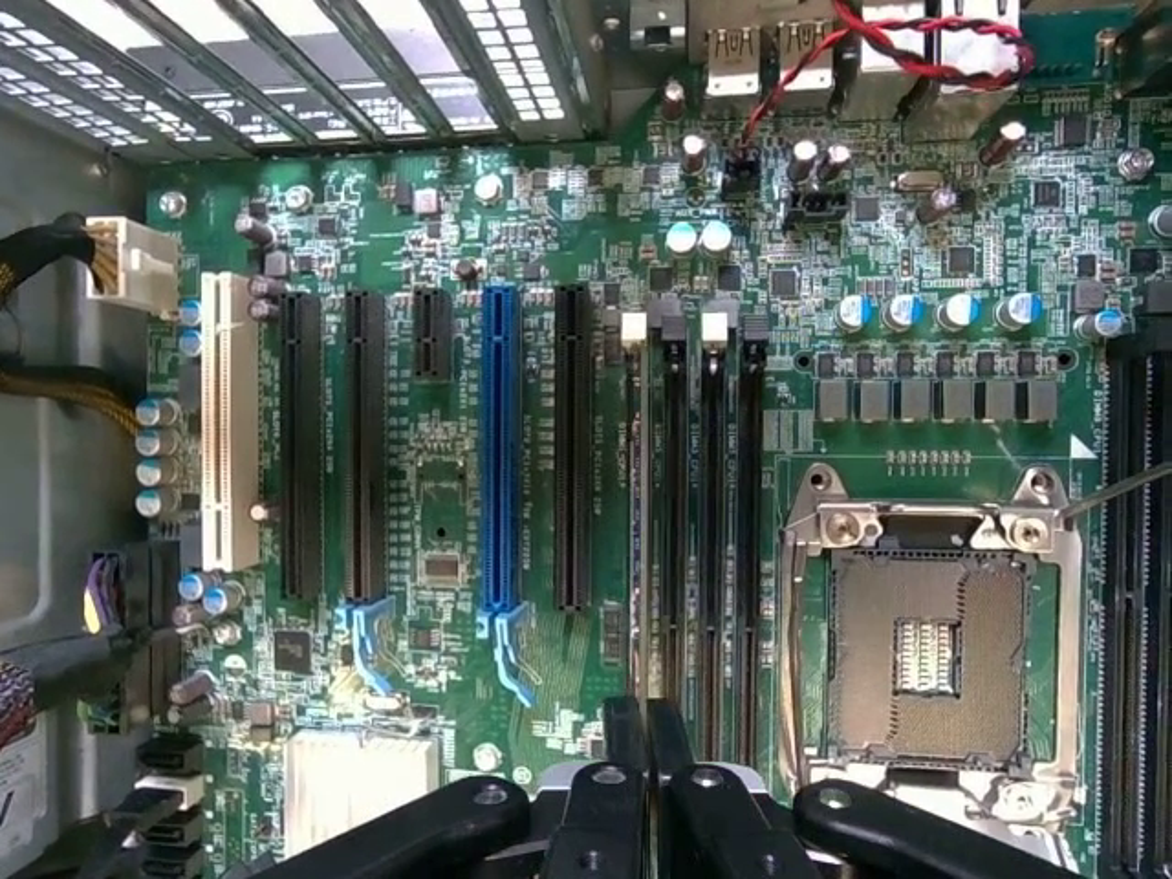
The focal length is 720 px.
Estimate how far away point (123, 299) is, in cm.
20.3
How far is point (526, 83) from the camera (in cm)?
17.3
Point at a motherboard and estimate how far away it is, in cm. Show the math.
Pixel: (555, 429)
Opposite edges: (143, 455), (1110, 455)
Apparent span = 1110 - 143 = 967 px
Physical span ~ 27.4 cm
Depth = focal length * physical span / apparent span = 720 * 27.4 / 967 = 20.4 cm
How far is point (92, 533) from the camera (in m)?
0.212
